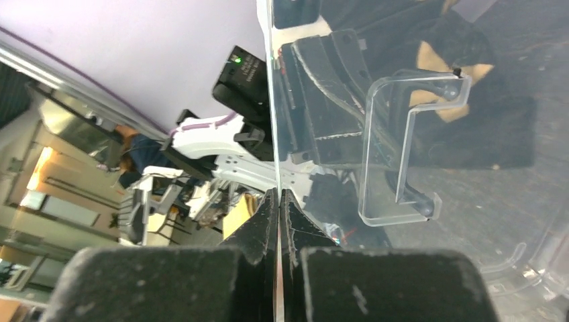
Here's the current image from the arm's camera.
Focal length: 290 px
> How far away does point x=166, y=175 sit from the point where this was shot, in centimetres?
84.0 centimetres.
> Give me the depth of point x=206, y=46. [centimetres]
68.7 centimetres.
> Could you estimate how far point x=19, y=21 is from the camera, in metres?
0.613 metres.
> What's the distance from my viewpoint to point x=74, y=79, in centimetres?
67.4 centimetres.
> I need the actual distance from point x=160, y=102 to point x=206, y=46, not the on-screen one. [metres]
0.187 metres.
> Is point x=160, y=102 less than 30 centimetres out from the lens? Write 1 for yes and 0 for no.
0
